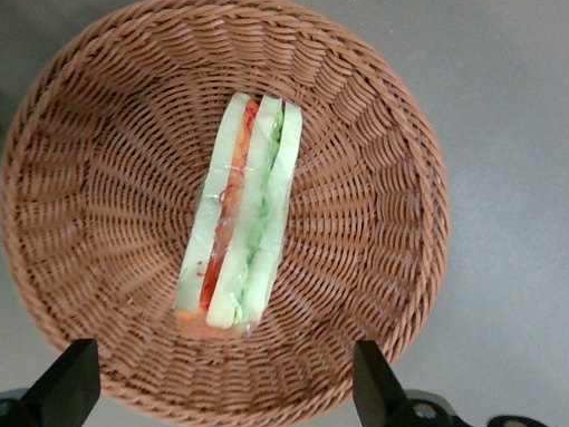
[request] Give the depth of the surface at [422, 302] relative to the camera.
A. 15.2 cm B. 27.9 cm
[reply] B.
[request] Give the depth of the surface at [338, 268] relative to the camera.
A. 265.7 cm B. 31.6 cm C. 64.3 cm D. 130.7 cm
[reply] B.
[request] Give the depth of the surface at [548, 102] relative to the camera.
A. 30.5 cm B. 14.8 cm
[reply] A.
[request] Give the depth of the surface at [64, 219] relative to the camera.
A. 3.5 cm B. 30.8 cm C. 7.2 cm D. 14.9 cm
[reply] B.
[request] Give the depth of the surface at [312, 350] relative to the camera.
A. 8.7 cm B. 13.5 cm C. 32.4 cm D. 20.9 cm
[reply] C.
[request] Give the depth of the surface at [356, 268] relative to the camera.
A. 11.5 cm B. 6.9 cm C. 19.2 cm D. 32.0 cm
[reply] D.
